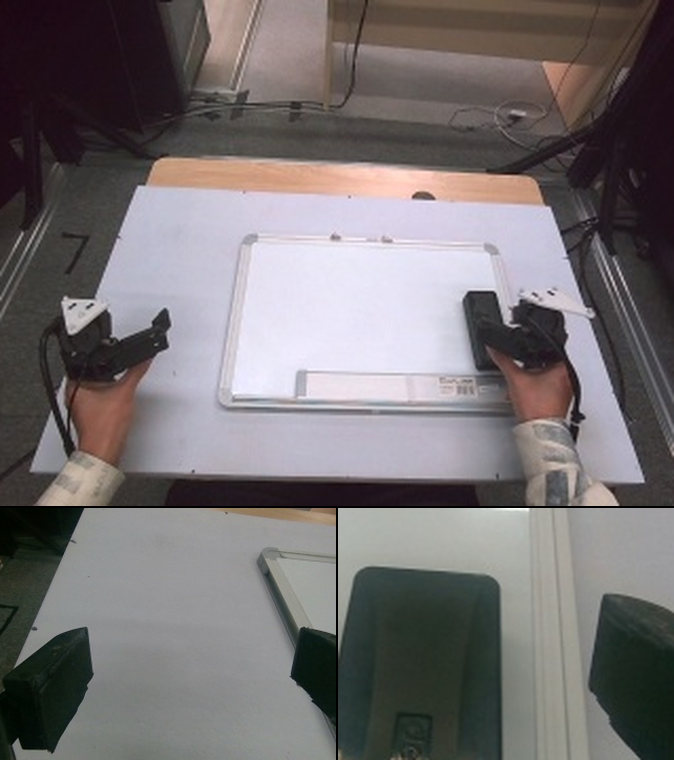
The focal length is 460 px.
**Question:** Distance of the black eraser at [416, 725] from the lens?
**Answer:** Depth: 127 mm.

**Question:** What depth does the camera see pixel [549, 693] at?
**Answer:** It's 172 mm away.

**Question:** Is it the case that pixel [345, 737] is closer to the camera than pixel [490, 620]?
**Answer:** yes

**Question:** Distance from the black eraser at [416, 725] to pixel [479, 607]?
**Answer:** My estimate is 46 mm.

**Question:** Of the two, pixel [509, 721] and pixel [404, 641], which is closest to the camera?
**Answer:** That's pixel [404, 641].

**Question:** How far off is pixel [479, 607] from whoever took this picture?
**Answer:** Roughly 152 mm from the viewpoint.

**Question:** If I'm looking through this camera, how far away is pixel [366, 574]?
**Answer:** Close to 152 mm.

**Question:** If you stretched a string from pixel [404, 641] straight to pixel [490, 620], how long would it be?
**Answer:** The distance is about 29 mm.

